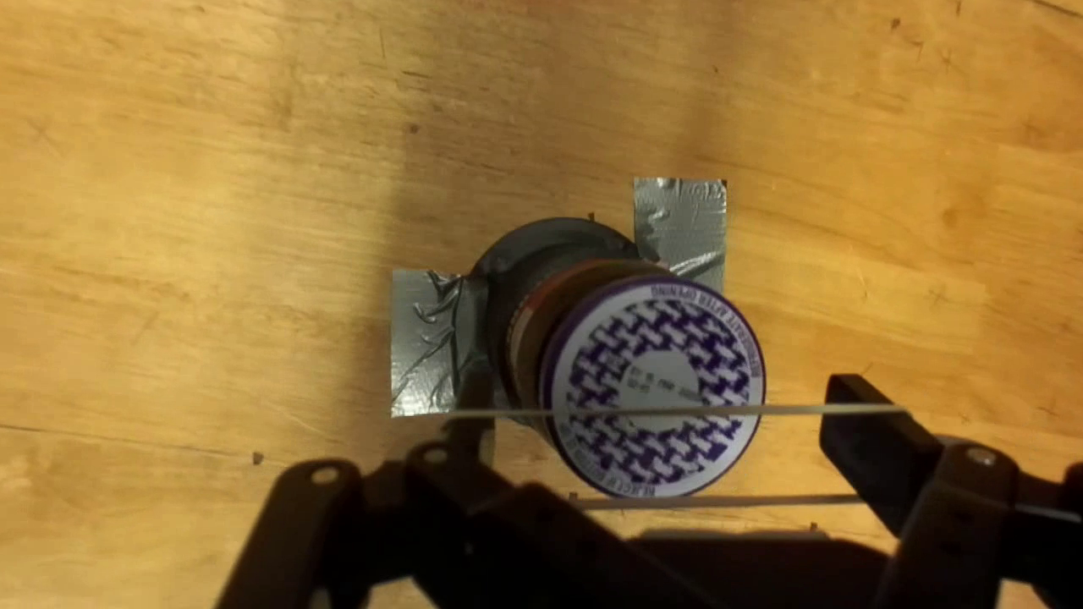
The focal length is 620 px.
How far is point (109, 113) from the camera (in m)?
0.264
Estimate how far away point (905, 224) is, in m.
0.336
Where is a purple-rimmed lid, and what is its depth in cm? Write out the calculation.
Location: (652, 345)
Opposite edges: (539, 386), (764, 386)
Size in pixels = 764 − 539 = 225 px
Real size ≈ 6.6 cm
Depth = focal length × real size ÷ size in pixels = 620 × 6.6 ÷ 225 = 18.2 cm
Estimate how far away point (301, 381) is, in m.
0.289
